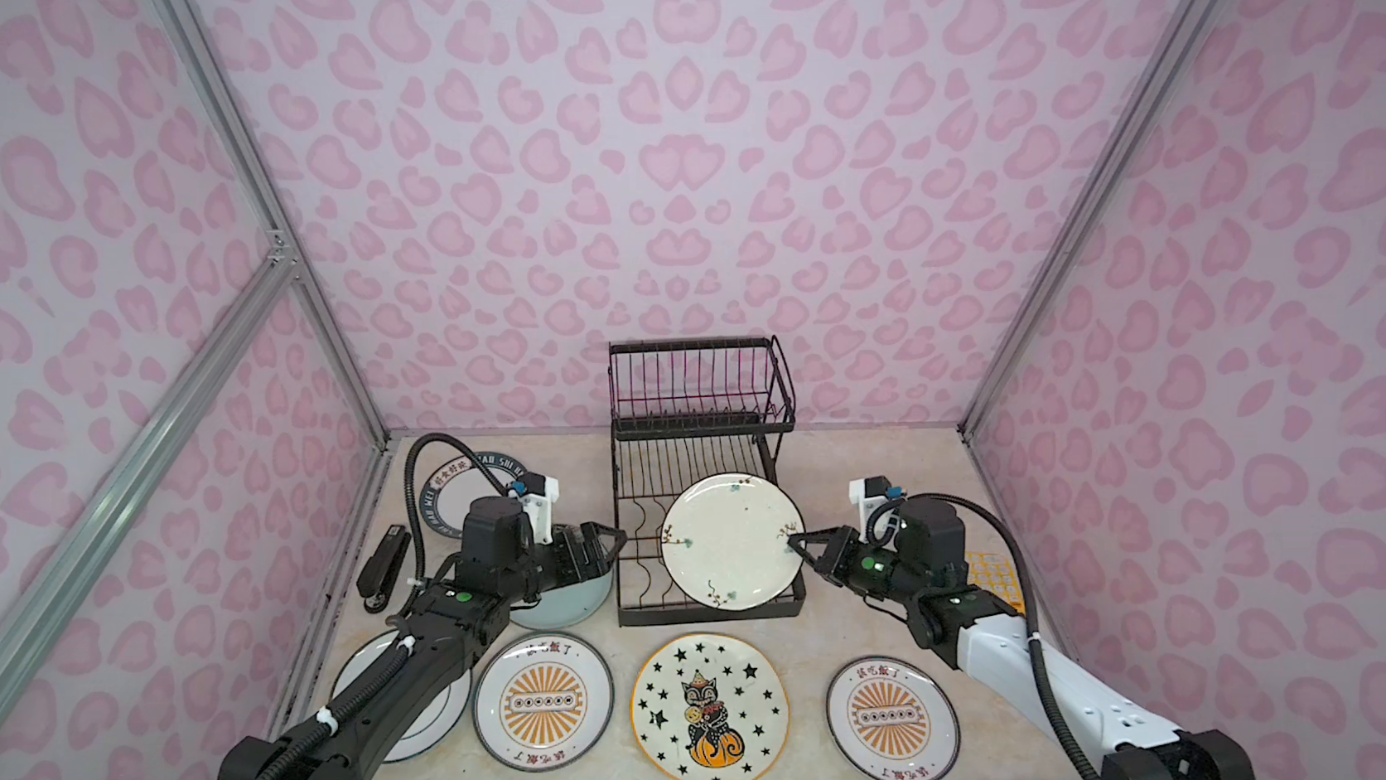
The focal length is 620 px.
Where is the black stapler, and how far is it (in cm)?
(376, 582), 96.9 cm
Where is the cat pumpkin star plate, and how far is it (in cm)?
(710, 711), 87.3 cm
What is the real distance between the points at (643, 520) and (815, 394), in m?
0.439
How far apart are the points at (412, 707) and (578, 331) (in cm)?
74.1
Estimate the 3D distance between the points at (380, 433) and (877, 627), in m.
0.989
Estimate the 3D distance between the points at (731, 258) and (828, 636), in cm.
61.4
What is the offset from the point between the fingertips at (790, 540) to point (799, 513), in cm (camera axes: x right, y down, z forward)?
1.4, -3.6, 0.8
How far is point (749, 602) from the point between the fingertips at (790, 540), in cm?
10.4
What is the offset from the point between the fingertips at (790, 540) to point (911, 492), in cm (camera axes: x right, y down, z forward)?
13.4, -6.5, -7.2
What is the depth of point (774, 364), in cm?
100.2
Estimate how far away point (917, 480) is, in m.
1.151
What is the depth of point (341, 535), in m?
1.136
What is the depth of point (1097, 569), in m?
0.948
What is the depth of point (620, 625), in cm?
95.3
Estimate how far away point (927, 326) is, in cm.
109.4
